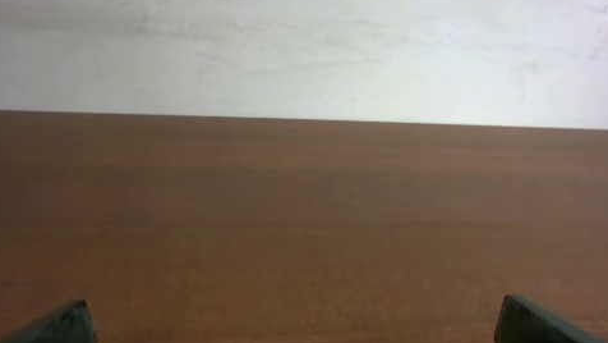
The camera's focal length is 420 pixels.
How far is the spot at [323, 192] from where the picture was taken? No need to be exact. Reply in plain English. The depth is 46 cm.
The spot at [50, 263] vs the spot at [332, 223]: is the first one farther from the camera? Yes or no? No
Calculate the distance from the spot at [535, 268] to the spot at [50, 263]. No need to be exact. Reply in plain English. Roughly 42 cm in a straight line.
